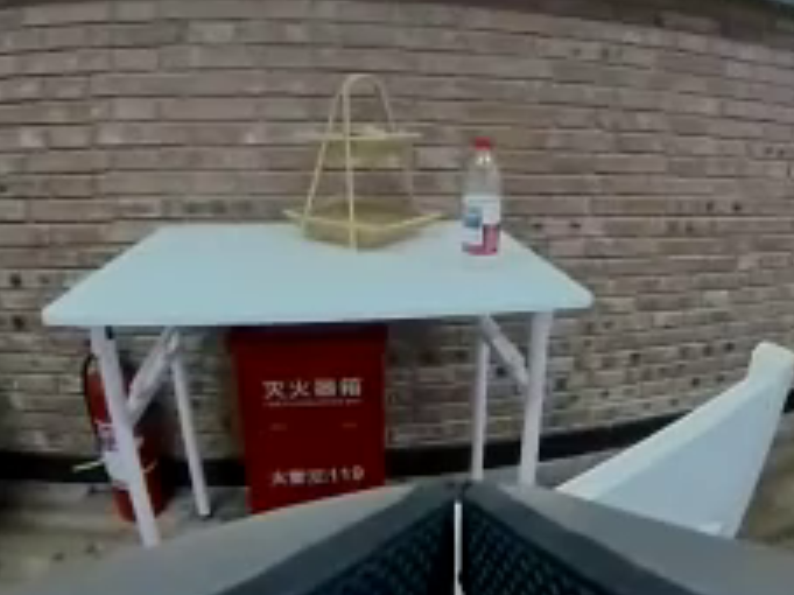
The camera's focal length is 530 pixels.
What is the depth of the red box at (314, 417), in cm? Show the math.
True span ≈ 34.0 cm
Edges: (238, 420), (385, 415)
Apparent span = √((385 − 238)² + (420 − 415)²) = 147 px
Depth = focal length × true span ÷ apparent span = 530 × 34.0 ÷ 147 = 122.6 cm
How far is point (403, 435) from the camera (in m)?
1.431
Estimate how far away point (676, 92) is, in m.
1.372
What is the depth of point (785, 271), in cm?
157.9
